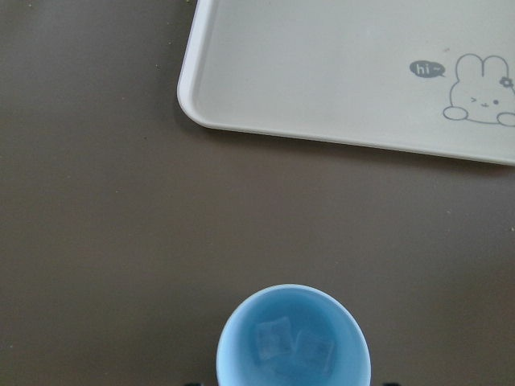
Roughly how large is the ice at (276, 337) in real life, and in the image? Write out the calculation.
Physical span: about 2.5 cm
Opposite edges: (256, 342), (290, 335)
Apparent span = sqrt((290 - 256)^2 + (342 - 335)^2) = 35 px
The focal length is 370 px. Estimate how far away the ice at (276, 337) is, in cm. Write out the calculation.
Distance = focal length * physical span / apparent span = 370 * 2.5 / 35 = 26.4 cm
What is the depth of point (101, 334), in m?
0.276
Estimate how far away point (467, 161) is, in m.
0.290
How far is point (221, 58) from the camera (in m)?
0.327
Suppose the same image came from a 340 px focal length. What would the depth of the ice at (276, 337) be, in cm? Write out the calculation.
Distance = focal length * physical span / apparent span = 340 * 2.5 / 35 = 24.3 cm
